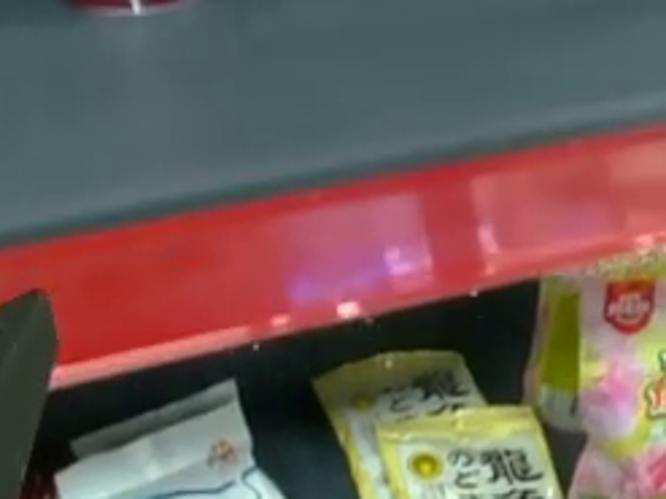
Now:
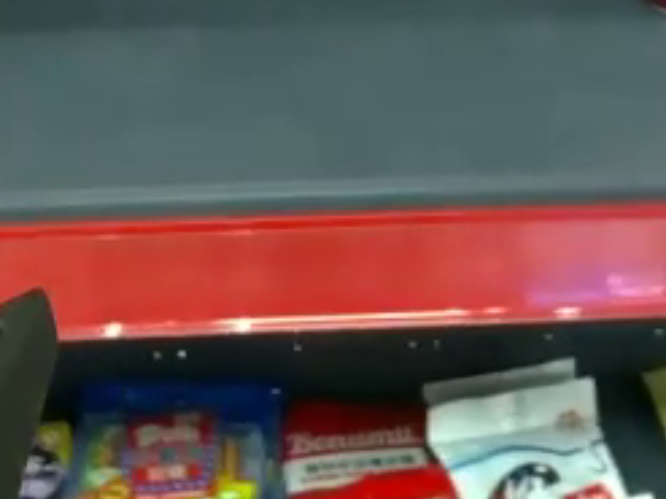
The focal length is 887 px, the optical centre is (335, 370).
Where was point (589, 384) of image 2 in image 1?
[236, 407]
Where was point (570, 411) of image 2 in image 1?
[221, 441]
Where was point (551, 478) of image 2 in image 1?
out of view
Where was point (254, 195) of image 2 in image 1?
out of view
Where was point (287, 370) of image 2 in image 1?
out of view
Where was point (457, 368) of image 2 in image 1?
[107, 415]
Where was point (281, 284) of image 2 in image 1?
out of view
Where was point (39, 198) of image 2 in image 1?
out of view
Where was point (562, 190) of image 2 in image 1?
out of view
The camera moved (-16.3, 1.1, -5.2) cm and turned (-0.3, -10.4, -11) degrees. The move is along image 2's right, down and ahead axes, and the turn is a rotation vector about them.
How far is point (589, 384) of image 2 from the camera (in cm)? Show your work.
In image 1: (236, 407)
Lens distortion: small
Without the rotation = (236, 407) rotated by (0.3, 10.4, 11) degrees = (392, 398)
Parallax in x = 392 - 589 = -197 px
Pixels from centre = 392 - 335 = 57 px
Depth = (focal length * move right - pixels from centre * move ahead) / parallax = (887 * (-16.3) - 57 * (-5.2)) / (-197) = (-14458.1 - (-296.4)) / (-197) = -14161.7 / (-197) = 71.9 cm
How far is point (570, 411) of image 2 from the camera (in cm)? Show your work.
In image 1: (221, 441)
Lens distortion: small
Without the rotation = (221, 441) rotated by (0.3, 10.4, 11) degrees = (371, 428)
Parallax in x = 371 - 570 = -199 px
Pixels from centre = 371 - 335 = 36 px
Depth = (focal length * move right - pixels from centre * move ahead) / parallax = (887 * (-16.3) - 36 * (-5.2)) / (-199) = (-14458.1 - (-187.2)) / (-199) = -14270.9 / (-199) = 71.7 cm
